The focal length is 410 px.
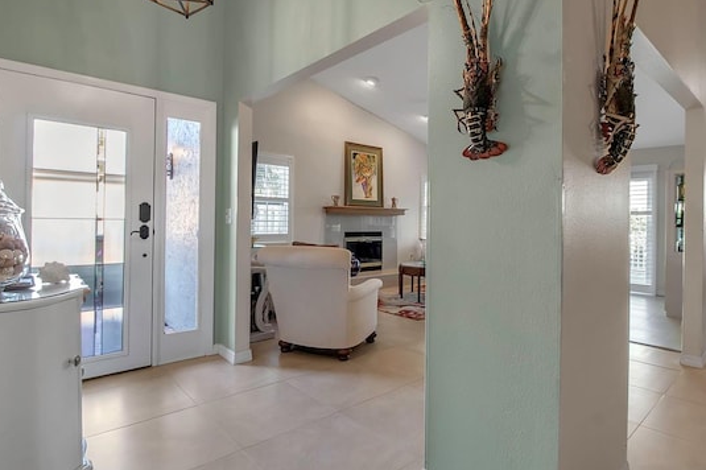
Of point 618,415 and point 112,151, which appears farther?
point 112,151

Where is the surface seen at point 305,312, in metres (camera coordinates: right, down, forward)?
(-0.41, 0.66, 3.54)

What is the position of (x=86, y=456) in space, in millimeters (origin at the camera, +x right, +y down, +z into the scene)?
(-1314, 1087, 2046)

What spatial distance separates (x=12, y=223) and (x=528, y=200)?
2149mm

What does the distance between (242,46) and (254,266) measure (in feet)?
7.11

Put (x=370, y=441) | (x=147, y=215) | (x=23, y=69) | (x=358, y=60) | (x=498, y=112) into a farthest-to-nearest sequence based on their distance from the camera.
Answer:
1. (x=358, y=60)
2. (x=147, y=215)
3. (x=23, y=69)
4. (x=370, y=441)
5. (x=498, y=112)

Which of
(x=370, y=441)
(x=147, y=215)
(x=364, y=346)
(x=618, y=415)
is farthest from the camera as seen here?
(x=364, y=346)

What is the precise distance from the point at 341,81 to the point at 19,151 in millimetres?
4405

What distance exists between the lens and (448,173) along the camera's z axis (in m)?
1.76

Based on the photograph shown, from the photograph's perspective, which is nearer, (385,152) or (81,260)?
(81,260)

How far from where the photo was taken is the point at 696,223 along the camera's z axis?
3353 millimetres

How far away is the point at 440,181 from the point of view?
1787 mm

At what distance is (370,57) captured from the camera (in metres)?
5.17

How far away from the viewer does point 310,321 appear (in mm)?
3554

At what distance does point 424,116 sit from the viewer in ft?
22.9

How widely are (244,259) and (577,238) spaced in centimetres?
263

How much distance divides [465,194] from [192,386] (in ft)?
7.85

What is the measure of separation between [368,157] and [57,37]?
4.91 meters

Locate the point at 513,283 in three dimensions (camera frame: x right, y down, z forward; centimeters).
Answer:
(60, 18, 154)

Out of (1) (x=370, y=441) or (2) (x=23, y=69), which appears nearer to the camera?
(1) (x=370, y=441)

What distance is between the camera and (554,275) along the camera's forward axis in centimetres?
142

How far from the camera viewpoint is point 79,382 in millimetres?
1865

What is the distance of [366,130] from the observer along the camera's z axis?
7.11 m
